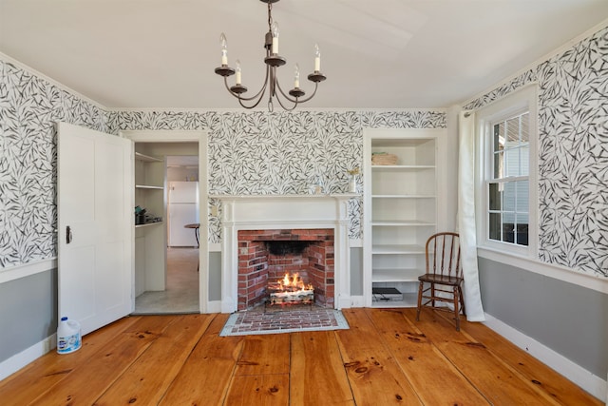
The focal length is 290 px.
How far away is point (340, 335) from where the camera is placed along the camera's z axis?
2844 millimetres

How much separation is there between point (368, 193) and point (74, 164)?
305cm

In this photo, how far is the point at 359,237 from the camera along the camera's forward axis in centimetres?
359

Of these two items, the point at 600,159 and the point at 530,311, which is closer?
the point at 600,159

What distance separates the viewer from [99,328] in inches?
119

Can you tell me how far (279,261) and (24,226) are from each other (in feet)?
8.25

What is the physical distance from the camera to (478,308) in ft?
10.1

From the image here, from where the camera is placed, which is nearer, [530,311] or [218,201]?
[530,311]

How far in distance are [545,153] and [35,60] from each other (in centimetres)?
409

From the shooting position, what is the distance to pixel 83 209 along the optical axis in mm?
2848

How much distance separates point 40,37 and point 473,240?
4.06 metres

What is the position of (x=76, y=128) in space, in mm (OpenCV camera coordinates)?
(-2152, -701, 2781)

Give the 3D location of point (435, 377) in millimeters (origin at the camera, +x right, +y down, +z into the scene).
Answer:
(973, 1285, 2174)

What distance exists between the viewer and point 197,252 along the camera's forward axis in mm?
7426

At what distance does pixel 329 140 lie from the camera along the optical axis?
354 centimetres

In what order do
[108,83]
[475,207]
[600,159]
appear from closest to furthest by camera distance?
[600,159] → [108,83] → [475,207]

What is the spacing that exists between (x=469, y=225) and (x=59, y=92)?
14.0ft

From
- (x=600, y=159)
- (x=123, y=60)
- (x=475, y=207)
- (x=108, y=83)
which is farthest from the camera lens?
(x=475, y=207)

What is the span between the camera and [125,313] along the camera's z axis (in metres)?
3.33

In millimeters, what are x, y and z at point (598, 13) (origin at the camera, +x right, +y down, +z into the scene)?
(1781, -1145, 1781)

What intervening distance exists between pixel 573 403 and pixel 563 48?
8.03 feet

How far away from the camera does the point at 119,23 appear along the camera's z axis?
1813 mm
